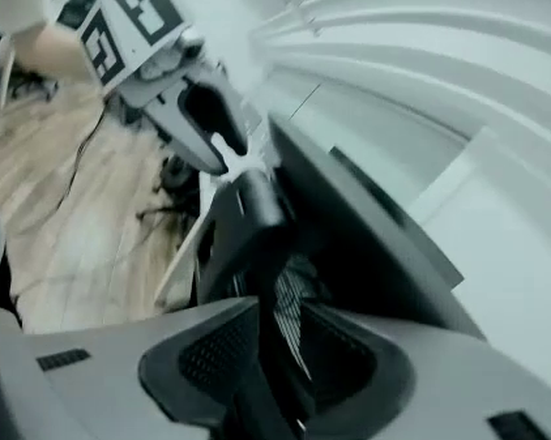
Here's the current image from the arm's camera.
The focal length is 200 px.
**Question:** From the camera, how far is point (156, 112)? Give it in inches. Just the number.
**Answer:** 5.5

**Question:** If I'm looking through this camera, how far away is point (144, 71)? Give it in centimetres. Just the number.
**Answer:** 11.7

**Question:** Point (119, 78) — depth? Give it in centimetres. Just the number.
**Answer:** 9.7

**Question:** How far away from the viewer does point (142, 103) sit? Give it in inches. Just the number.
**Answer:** 5.1

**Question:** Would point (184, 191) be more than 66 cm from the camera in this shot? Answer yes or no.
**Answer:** Yes

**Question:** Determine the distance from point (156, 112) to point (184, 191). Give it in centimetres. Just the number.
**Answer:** 122.3

